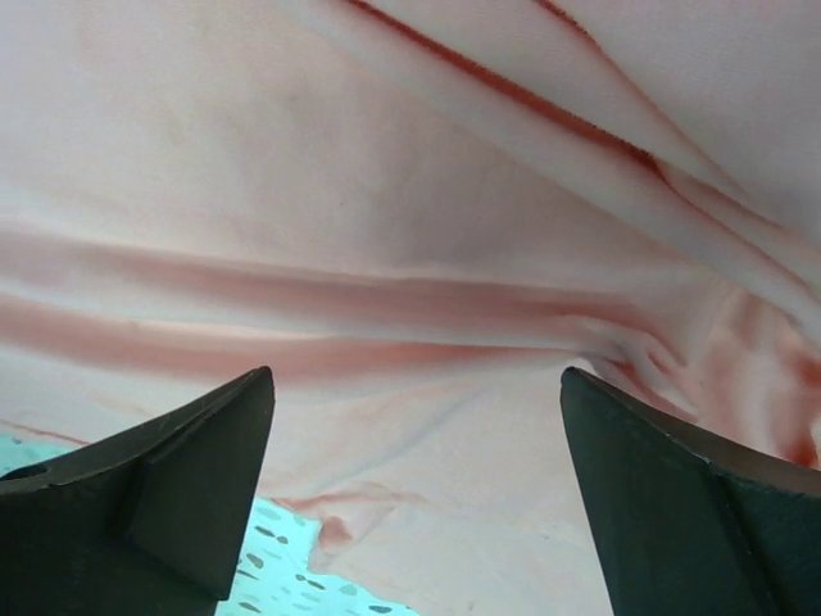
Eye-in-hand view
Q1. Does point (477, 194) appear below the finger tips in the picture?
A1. no

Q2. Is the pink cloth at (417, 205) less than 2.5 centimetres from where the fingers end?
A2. no

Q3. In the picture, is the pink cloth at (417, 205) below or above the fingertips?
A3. above

